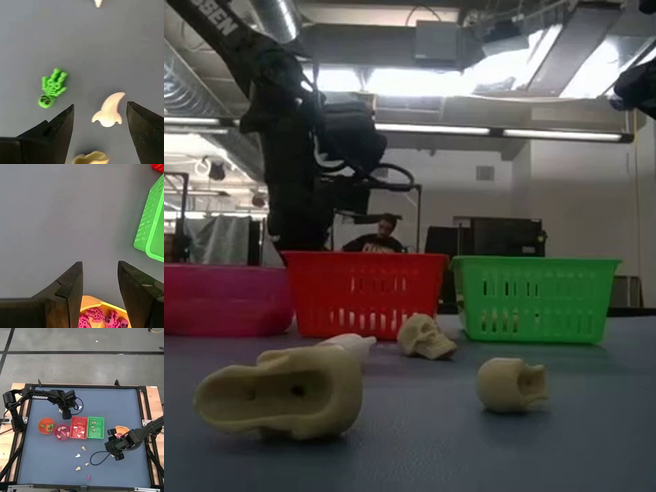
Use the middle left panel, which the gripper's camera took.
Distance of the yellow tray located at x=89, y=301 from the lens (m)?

around 0.166 meters

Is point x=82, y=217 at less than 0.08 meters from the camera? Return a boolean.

false

